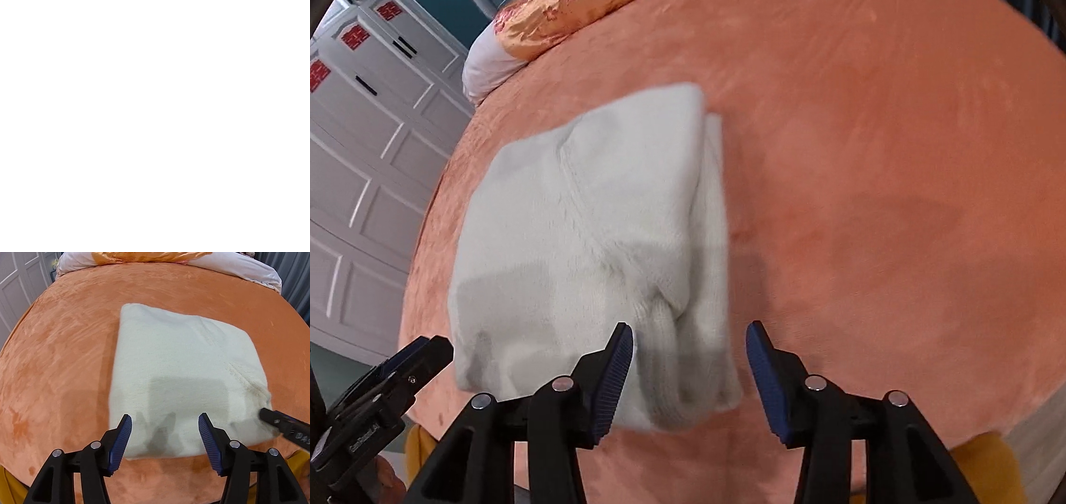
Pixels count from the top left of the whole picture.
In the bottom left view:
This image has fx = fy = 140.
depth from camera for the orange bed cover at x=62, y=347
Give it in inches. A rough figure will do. Maybe 11 in.
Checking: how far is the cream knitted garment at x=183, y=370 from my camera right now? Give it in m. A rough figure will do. That's 0.18 m.
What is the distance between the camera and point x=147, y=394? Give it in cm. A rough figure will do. 16 cm or so.
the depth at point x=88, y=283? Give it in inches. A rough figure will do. I'd estimate 19 in.
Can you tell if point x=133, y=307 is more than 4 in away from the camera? yep
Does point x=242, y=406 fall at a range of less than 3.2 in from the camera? nope
